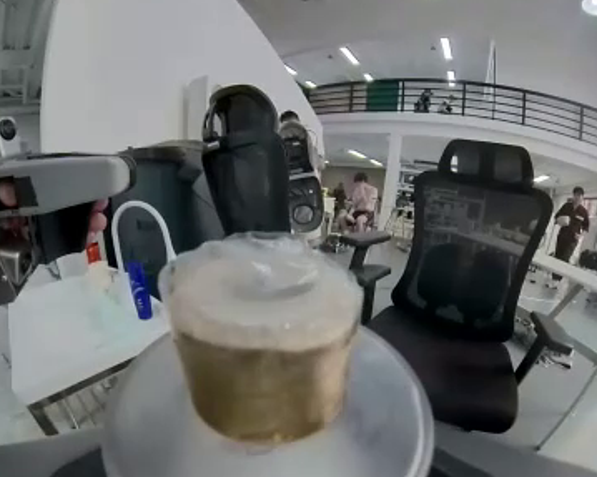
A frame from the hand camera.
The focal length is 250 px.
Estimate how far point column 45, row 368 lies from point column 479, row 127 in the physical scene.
6.546 m
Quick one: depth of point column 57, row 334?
0.516 m
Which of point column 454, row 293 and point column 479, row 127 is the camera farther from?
Point column 479, row 127
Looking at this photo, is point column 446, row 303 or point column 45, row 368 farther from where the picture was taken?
Point column 446, row 303
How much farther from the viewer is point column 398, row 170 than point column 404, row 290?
4.595 m
